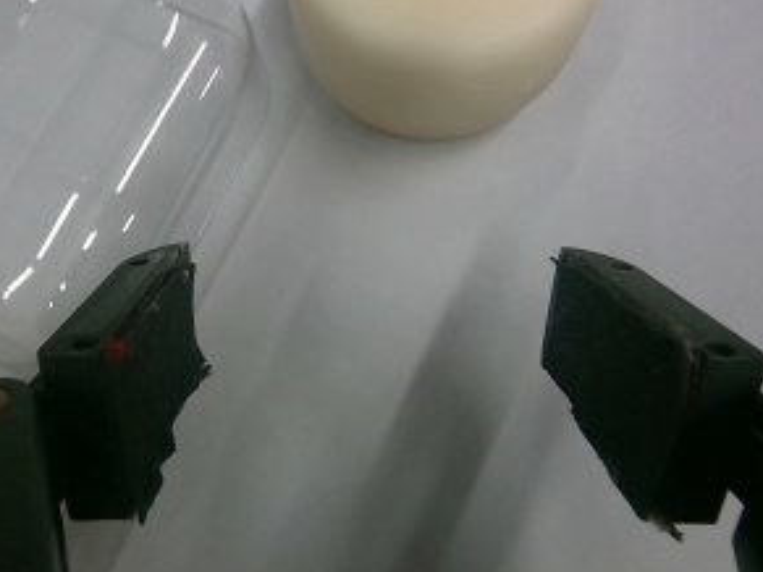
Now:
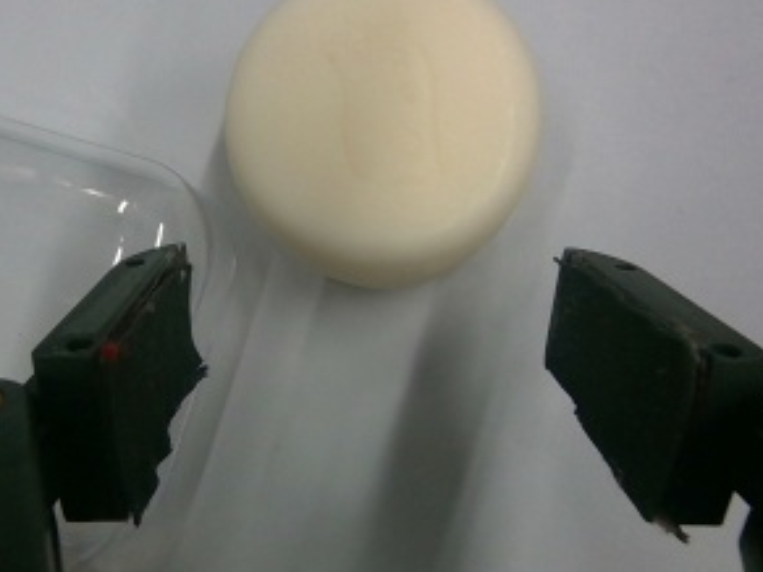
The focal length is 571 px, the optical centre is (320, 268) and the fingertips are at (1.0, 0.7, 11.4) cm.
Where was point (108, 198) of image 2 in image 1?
[160, 9]
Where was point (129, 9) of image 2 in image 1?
out of view
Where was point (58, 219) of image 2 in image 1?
[98, 29]
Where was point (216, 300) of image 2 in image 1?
[243, 133]
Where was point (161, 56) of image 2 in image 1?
out of view
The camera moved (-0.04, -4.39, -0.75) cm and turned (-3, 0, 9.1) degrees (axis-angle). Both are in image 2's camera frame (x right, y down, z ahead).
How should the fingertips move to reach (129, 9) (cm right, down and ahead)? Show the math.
In image 1: out of view, so can't triangulate
Depth: about 15.9 cm
Right of the camera = (x - centre x) * depth / focal length = (129 - 320) * 15.9 / 571 = -5.3 cm
Down from the camera = (y - centre y) * depth / focal length = (9 - 268) * 15.9 / 571 = -7.2 cm
Offset = (right, down, depth) - fingertips = (-5.3, -7.2, 15.9) - (1.0, 0.7, 11.4) = (-6.3, -7.9, 4.5) cm
Between the fingers? no
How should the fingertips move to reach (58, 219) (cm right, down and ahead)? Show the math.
In image 1: (98, 29)
Lens distortion: small
Corrected for the turn = (98, 29) rotated by (3, 0, -9.1) degrees = (55, 33)
Parallax in y = 33 - 219 = -186 px
Pixels from centre = 33 - 268 = -235 px
Depth = (focal length * move down - pixels from centre * move ahead) / parallax = (571 * (-4.39) - (-235) * (-0.75)) / (-186) = (-2506.69 - 176.25) / (-186) = -2682.94 / (-186) = 14.4 cm
Right of the camera = (x - centre x) * depth / focal length = (58 - 320) * 14.4 / 571 = -6.6 cm
Down from the camera = (y - centre y) * depth / focal length = (219 - 268) * 14.4 / 571 = -1.2 cm
Offset = (right, down, depth) - fingertips = (-6.6, -1.2, 14.4) - (1.0, 0.7, 11.4) = (-7.6, -1.9, 3.0) cm
Between the fingers? no
